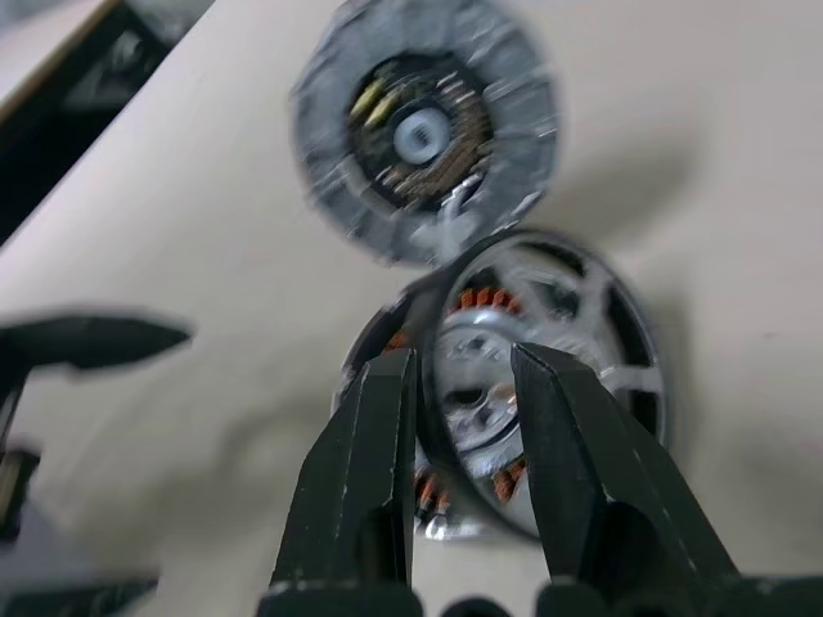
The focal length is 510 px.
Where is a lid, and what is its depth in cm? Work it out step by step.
Position in the image: (427, 116)
Edge pixels: (295, 132), (556, 132)
Apparent size = 556 - 295 = 261 px
True size ~ 8.2 cm
Depth = focal length * true size / apparent size = 510 * 8.2 / 261 = 16.0 cm
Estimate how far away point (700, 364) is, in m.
0.15
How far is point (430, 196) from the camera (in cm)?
16.6
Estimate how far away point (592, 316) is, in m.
0.13
